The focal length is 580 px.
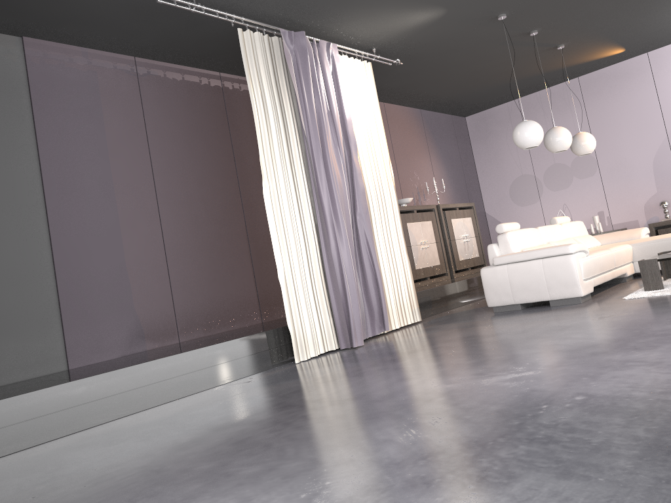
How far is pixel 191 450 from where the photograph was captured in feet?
8.30

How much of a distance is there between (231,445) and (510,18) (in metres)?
5.41

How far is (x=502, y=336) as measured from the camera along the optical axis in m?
4.08

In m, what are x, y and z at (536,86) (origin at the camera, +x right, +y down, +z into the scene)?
(3.18, -2.16, 9.20)

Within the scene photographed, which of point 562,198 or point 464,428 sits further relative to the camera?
point 562,198

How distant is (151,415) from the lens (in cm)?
355

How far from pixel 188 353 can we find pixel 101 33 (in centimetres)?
281

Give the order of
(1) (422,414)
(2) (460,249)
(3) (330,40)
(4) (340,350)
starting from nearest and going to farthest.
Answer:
(1) (422,414)
(4) (340,350)
(3) (330,40)
(2) (460,249)

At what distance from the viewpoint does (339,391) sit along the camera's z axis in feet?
10.6

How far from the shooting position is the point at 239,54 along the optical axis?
584 centimetres

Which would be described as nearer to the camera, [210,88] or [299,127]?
[299,127]

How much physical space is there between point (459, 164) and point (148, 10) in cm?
638

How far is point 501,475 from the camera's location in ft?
5.30

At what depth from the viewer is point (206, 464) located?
7.47 ft

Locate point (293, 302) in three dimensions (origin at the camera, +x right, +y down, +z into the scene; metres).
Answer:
(-0.34, 0.65, 4.76)

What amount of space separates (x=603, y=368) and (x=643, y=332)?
86 centimetres

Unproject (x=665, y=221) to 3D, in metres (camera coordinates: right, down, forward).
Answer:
(4.57, -0.02, 8.03)

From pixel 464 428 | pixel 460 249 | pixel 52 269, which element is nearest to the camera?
pixel 464 428

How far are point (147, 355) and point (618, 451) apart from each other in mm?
3559

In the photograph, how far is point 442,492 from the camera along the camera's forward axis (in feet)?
5.18

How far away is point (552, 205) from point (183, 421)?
7.75 meters

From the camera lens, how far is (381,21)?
5.70 m
